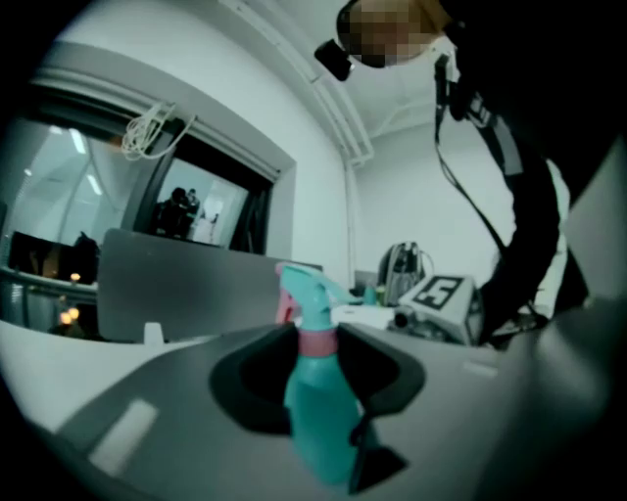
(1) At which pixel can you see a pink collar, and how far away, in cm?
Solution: (315, 342), 9 centimetres
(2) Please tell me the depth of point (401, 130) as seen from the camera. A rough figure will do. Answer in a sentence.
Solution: The estimated depth of point (401, 130) from the camera is 204 centimetres.
